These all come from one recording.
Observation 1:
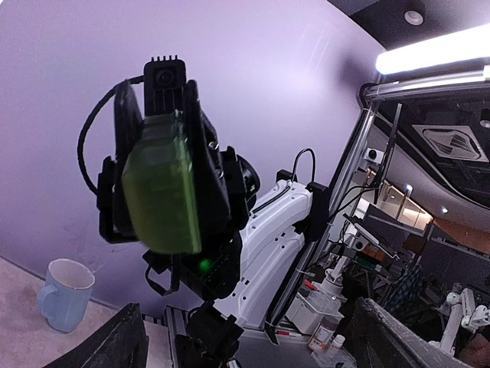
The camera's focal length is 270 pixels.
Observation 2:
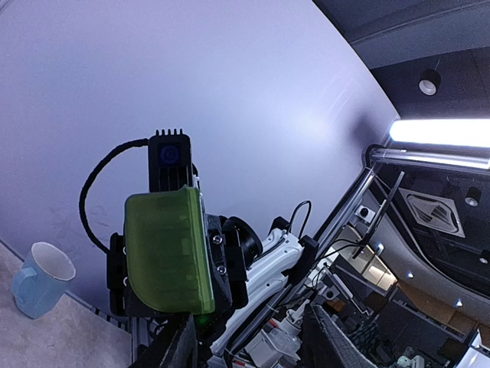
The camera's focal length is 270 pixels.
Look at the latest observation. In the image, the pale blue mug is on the left.
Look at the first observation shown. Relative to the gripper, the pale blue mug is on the left.
